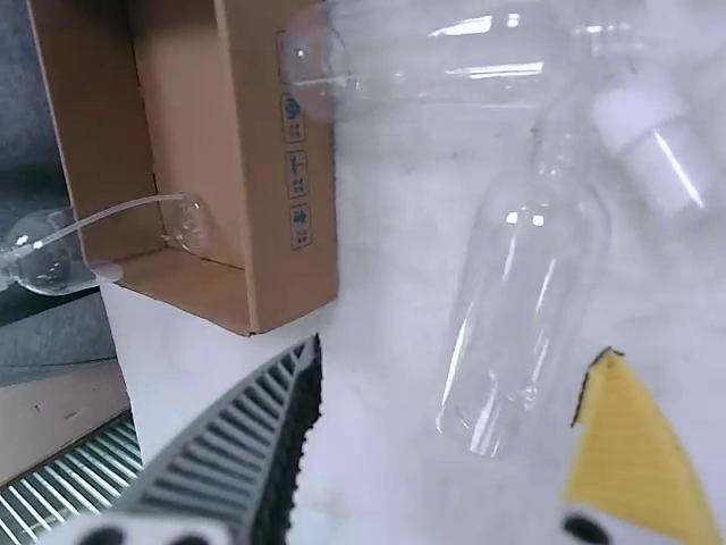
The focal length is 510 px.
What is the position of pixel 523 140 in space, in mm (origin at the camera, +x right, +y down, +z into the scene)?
(57, -48, 185)

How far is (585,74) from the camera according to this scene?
6.50 inches

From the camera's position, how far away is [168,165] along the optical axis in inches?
12.72

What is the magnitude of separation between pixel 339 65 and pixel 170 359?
0.988 feet

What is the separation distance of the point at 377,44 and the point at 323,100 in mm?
31

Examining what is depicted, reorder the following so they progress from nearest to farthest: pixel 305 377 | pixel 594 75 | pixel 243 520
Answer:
pixel 243 520 → pixel 305 377 → pixel 594 75

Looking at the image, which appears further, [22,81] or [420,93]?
[22,81]

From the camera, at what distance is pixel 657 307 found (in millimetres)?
171

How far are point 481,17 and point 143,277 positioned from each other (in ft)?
0.722

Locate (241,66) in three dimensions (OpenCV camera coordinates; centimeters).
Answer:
(-4.4, -7.4, 18.3)

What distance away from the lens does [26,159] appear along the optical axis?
405 millimetres

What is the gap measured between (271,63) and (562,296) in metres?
0.140

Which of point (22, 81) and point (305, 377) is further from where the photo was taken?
point (22, 81)

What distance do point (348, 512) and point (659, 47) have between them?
11.58 inches

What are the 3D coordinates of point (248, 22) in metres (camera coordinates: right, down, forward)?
(-0.041, -0.089, 0.183)

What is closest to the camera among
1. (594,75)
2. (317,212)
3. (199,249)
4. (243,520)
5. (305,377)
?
(243,520)

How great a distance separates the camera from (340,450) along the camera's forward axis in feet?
1.019

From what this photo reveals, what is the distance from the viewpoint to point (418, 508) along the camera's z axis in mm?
276

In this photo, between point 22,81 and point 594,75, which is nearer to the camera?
point 594,75

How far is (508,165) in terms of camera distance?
0.625 ft

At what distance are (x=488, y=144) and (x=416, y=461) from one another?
165 millimetres

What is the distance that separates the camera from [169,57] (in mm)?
295

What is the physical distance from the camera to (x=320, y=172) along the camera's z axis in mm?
222
